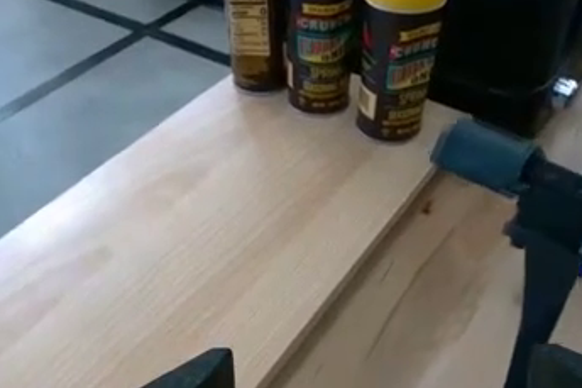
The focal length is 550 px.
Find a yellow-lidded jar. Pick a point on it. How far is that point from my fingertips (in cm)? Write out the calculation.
Where the fingertips would meet: at (376, 369), depth ~ 11.0 cm
Yellow-lidded jar: at (401, 99), depth ~ 38.2 cm
Ahead = object depth - fingertip depth = 38.2 - 11.0 = 27.2 cm
Right of the fingertips ~ 4.3 cm
Down from the fingertips ~ -14.0 cm
Distance = sqrt(ahead**2 + right**2 + down**2) = sqrt(27.2**2 + 4.3**2 + (-14.0)**2) = 30.9 cm
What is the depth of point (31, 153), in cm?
178.0
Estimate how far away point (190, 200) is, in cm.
36.5
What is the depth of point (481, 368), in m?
0.339
